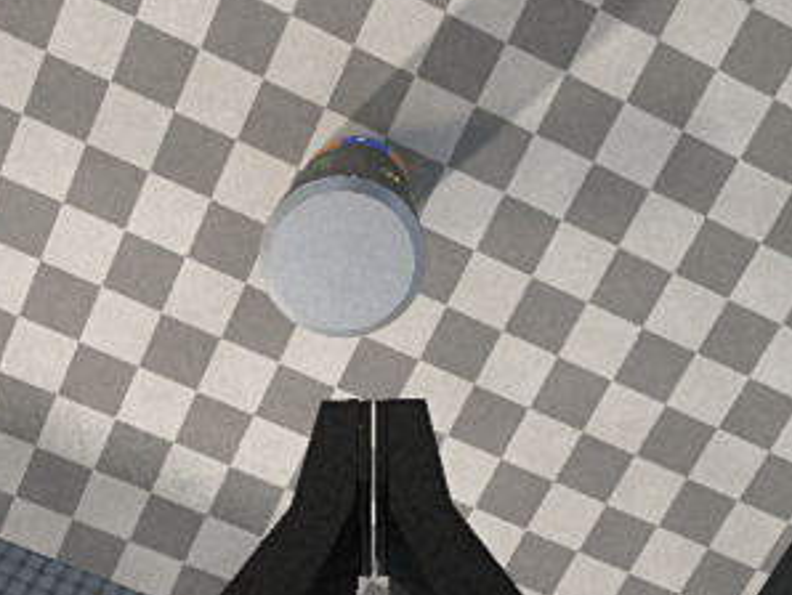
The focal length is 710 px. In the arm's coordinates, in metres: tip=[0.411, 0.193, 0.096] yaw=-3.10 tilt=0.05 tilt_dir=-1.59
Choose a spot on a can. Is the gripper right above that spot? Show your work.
Can: at (346, 243)
Spot straight below the gripper: (375, 287)
Offset right in the image ≈ -0.009 m
Offset up in the image ≈ 0.014 m
Image right, in the arm's axes = (cos(yaw), sin(yaw)) = (cos(-3.10), sin(-3.10)) = (-0.999, -0.042)
Image up, in the arm's axes = (-sin(yaw), cos(yaw)) = (0.042, -0.999)
Move = offset right * image right + offset up * image up = -0.009 * (-0.999, -0.042) + 0.014 * (0.042, -0.999) = (0.010, -0.014) m
Goal = tip + move = (0.411, 0.193) + (0.010, -0.014) = (0.421, 0.179) m
Length of the move = sqrt(0.010^2 + (-0.014)^2) = 0.017 m
Lined up (within 0.02 m)? 0.017 < 0.02, so yes
